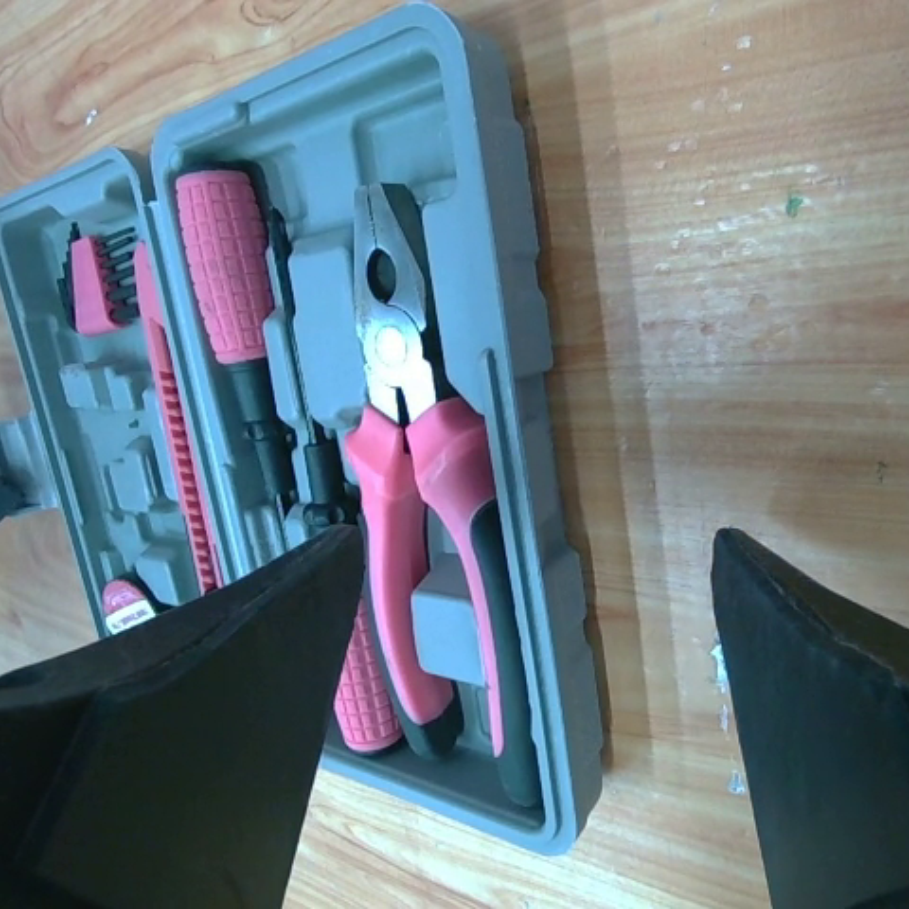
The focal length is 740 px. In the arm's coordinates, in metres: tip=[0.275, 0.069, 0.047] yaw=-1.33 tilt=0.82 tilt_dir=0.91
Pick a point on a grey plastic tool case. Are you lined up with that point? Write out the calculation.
Grey plastic tool case: pixel (402, 103)
Spot straight below the gripper: (622, 499)
Error right in the picture ~ -0.054 m
Error up in the picture ~ 0.092 m
Picture right, in the arm's axes = (cos(yaw), sin(yaw)) = (cos(-1.33), sin(-1.33)) = (0.238, -0.971)
Picture up, in the arm's axes = (-sin(yaw), cos(yaw)) = (0.971, 0.238)
Move = error right * picture right + error up * picture up = -0.054 * (0.238, -0.971) + 0.092 * (0.971, 0.238) = (0.076, 0.074) m
Target = tip + move = (0.275, 0.069) + (0.076, 0.074) = (0.351, 0.143) m
Distance to move = sqrt(0.076**2 + 0.074**2) = 0.106 m
Lined up (within 0.02 m)? 0.106 >= 0.02, so no
